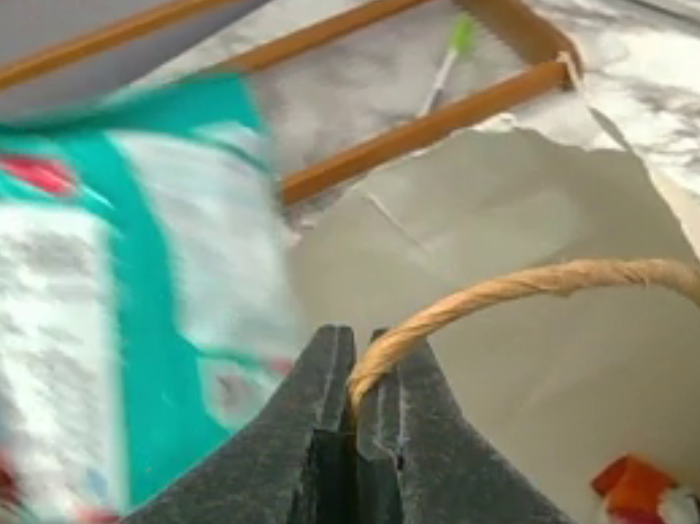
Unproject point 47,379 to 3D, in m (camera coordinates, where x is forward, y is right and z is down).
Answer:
(0.204, -0.057, 0.022)

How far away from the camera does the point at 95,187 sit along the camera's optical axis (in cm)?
22.5

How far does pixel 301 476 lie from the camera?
92mm

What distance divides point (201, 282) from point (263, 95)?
625 mm

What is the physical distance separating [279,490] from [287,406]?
2.2 centimetres

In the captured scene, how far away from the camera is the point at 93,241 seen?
0.22 m

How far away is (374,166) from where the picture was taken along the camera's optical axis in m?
0.74

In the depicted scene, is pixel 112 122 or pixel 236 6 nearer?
pixel 112 122

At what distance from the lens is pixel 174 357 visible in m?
0.22

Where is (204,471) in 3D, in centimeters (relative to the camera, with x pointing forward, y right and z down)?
(9.5, -1.3, 1.8)

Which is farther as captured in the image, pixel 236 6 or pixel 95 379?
pixel 236 6

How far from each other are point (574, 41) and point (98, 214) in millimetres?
664

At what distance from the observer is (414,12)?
2.894ft

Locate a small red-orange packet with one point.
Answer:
[639, 490]

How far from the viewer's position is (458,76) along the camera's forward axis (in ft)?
2.65

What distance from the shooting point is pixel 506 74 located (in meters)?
0.80

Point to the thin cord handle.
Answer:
[531, 287]
